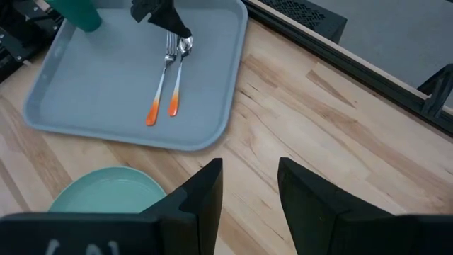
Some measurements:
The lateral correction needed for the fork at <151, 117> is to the left.
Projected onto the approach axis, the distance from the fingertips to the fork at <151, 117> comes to 13 in.
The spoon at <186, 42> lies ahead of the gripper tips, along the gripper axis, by 17 in.
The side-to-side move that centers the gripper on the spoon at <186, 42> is 4 in left.
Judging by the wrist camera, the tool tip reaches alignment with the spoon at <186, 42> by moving up.
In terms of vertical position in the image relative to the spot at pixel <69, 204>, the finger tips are further up.
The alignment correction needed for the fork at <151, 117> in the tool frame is 6 in left and 3 in down.
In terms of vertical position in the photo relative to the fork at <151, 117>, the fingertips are further down.
